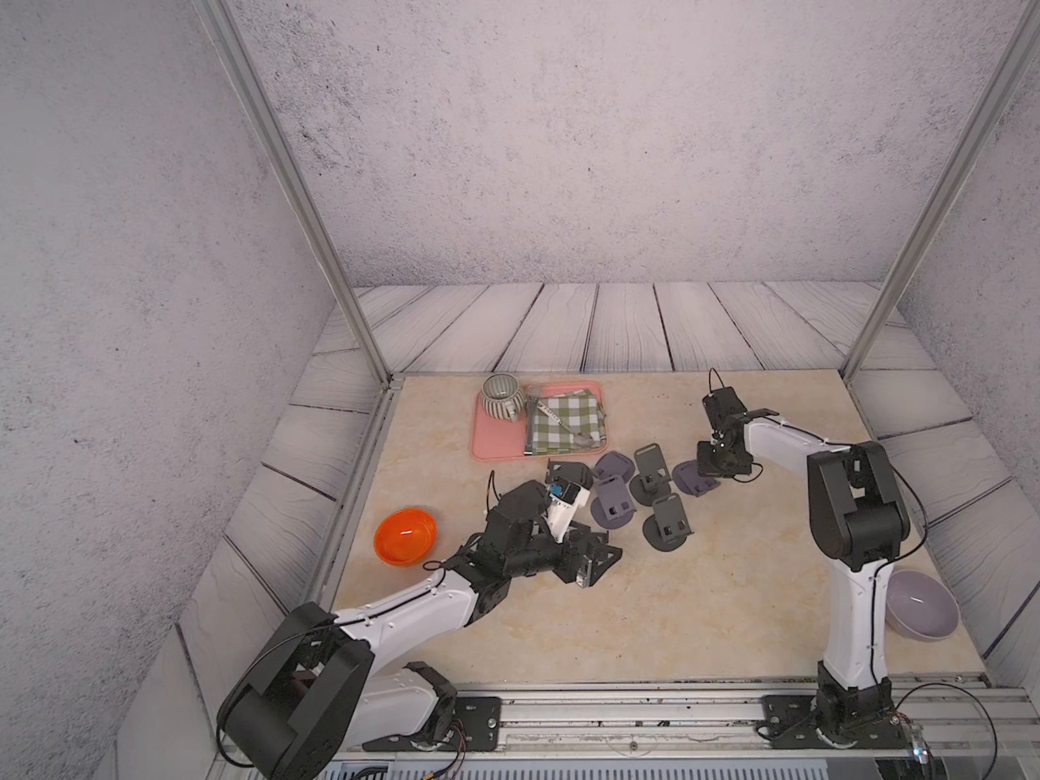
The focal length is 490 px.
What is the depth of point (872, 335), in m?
1.152
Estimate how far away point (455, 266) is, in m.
1.048
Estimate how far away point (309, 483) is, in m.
0.950
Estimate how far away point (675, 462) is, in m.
1.068
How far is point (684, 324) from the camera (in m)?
1.165
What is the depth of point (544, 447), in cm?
106.8
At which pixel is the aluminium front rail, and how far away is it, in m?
(989, 730), 0.742 m
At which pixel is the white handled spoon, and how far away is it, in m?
(585, 440), 1.078 m
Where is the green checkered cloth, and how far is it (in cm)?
(581, 411), 114.4 cm
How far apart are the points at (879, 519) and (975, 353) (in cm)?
51.2
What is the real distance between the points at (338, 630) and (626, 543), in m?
0.576
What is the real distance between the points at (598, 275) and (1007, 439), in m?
0.794
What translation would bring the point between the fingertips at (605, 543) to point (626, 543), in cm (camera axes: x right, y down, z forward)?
4.5, 3.5, 12.9
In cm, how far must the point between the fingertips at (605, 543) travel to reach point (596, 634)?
16.4
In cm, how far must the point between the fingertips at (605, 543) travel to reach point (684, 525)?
17.9
